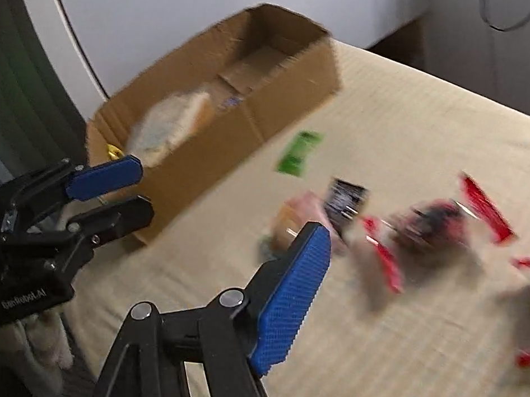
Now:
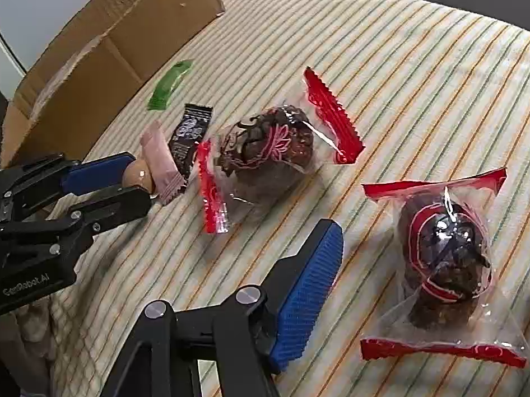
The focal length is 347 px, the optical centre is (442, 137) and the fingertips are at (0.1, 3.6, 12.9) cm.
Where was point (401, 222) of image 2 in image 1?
out of view
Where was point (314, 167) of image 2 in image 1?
[470, 244]
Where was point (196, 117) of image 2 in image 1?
[351, 194]
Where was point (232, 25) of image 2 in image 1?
[358, 108]
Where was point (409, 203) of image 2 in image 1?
out of view
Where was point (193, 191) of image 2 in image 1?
[355, 255]
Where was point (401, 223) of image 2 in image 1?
out of view
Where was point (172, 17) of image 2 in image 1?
[300, 90]
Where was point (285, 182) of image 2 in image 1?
[447, 254]
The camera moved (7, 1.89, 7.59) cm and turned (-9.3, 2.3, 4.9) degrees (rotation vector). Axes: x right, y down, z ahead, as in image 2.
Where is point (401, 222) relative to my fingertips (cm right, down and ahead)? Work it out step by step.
Same point in image 1: out of view, so can't triangulate
Estimated depth ≈ 11.3 cm
Right of the camera = (x − centre x) × depth ÷ focal length = (401 − 442) × 11.3 ÷ 347 = -1.3 cm
Down from the camera = (y − centre y) × depth ÷ focal length = (222 − 137) × 11.3 ÷ 347 = 2.8 cm
From the fingertips = (right, down, depth) − fingertips = (-1.3, 2.8, 11.3) − (0.1, 3.6, 12.9) = (-1.4, -0.8, -1.6) cm
Would the fingertips close on that exact spot? maybe
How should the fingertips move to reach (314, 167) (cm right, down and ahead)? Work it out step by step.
Same point in image 1: (470, 244)
Lens distortion: small
Corrected for the turn = (470, 244) rotated by (9.3, -2.3, -4.9) degrees = (462, 183)
Shift in x = 462 − 314 = 148 px
Pixels from centre = 462 − 442 = 20 px
Depth = (focal length × move right − pixels from centre × move ahead) ÷ shift = (347 × 7 − 20 × 7.59) ÷ 148 = (2429 − 151.8) ÷ 148 = 2277.2 ÷ 148 = 15.4 cm
Right of the camera ≈ -6.0 cm
Down from the camera ≈ 1.4 cm
From the fingertips = (right, down, depth) − fingertips = (-6.0, 1.4, 15.4) − (0.1, 3.6, 12.9) = (-6.1, -2.2, 2.5) cm
Would the fingertips close on that exact spot? no
